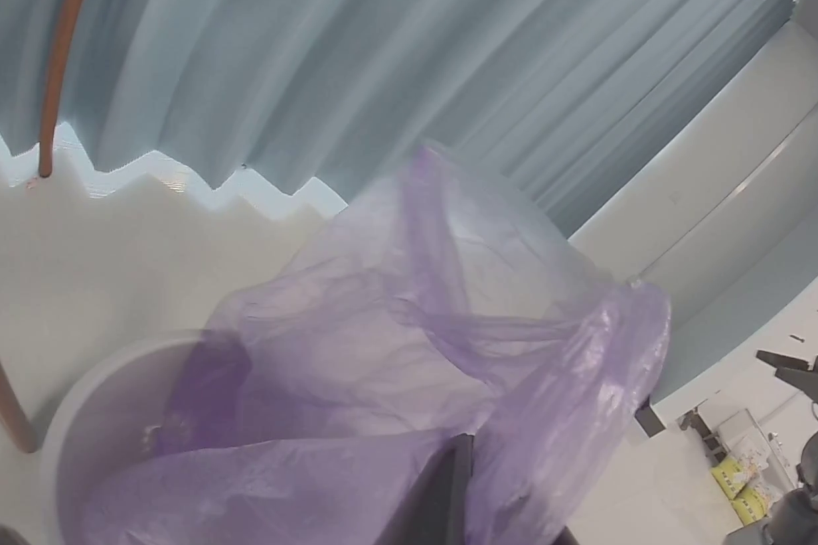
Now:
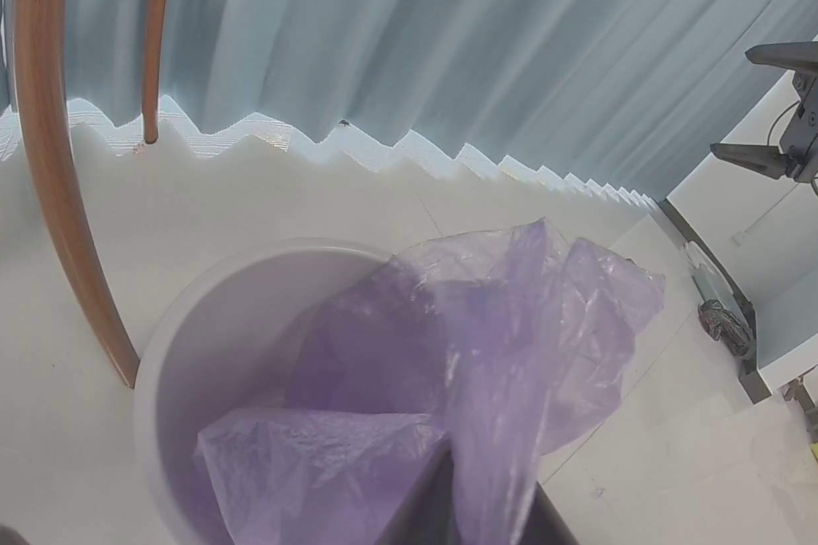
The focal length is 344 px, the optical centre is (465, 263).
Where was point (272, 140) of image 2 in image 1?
[169, 181]
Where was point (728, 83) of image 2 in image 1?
[624, 144]
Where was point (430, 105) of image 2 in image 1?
[333, 155]
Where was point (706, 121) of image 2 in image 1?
[600, 177]
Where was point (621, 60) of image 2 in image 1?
[524, 119]
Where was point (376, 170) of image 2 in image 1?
[273, 218]
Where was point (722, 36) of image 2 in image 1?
[622, 99]
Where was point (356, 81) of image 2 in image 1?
[259, 127]
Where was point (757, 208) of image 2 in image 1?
[650, 253]
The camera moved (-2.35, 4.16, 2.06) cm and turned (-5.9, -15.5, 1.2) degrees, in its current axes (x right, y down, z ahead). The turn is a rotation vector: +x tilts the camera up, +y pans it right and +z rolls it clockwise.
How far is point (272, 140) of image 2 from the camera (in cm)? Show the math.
In image 1: (169, 181)
Lens distortion: too large to triangulate
Estimated depth ≈ 61.9 cm
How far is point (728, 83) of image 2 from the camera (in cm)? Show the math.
In image 1: (624, 144)
Lens distortion: too large to triangulate
Estimated depth ≈ 136.9 cm
